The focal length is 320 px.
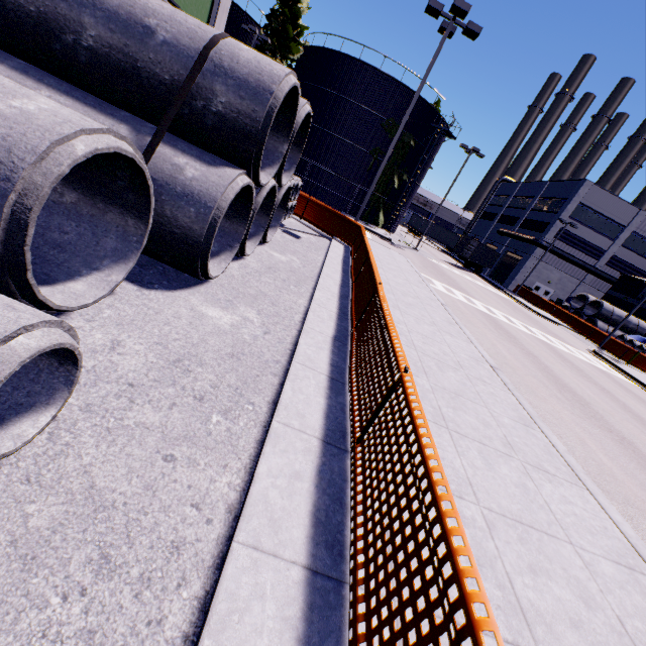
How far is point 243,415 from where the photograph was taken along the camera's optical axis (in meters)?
3.45

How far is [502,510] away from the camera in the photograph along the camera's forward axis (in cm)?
372

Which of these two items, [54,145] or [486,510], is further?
[486,510]

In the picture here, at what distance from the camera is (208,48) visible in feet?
16.3

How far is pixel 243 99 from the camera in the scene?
5051mm

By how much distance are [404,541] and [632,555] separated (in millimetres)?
4235

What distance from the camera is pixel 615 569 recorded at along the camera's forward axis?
3.68 metres

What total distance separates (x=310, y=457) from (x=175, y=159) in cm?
461

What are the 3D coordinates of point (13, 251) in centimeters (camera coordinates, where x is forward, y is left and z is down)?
(267, 256, -59)

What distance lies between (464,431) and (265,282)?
4.78 metres

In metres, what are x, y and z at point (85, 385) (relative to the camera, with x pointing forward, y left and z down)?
(2.93, 2.15, 0.56)

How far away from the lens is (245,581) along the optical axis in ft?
6.70

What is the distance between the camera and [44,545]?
6.21 feet

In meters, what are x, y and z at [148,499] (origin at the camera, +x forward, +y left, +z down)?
(2.35, 1.26, 1.28)

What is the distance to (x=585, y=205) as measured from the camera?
39750 millimetres

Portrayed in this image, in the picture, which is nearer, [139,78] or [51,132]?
[51,132]

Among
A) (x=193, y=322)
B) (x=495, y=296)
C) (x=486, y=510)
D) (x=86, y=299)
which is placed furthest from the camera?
(x=495, y=296)

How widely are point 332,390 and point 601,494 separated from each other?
4.62m

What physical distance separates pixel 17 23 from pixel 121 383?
19.9ft

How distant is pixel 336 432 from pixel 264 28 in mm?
39096

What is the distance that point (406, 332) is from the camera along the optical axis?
25.7 feet

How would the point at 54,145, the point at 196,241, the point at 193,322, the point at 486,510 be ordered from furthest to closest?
the point at 196,241, the point at 193,322, the point at 486,510, the point at 54,145

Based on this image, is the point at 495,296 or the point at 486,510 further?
the point at 495,296
